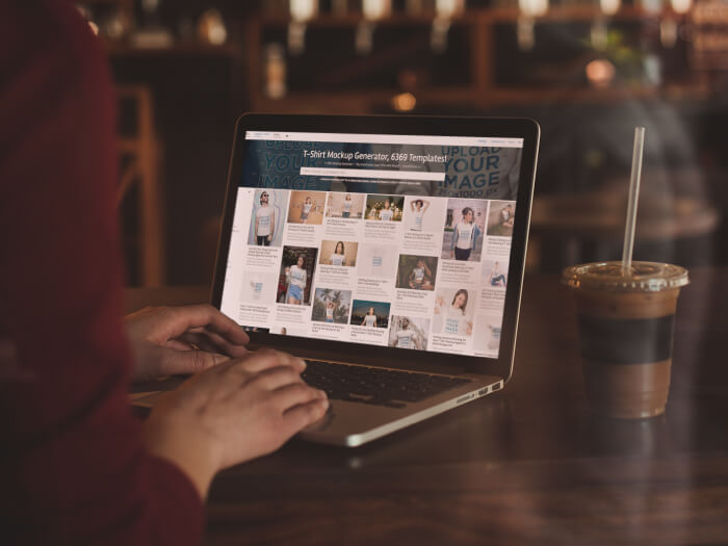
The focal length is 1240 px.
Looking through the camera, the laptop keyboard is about 98.4 cm away.
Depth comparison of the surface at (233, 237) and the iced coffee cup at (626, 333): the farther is the surface at (233, 237).
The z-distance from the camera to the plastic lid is 90.8 cm.
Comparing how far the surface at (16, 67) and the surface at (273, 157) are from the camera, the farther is the surface at (273, 157).
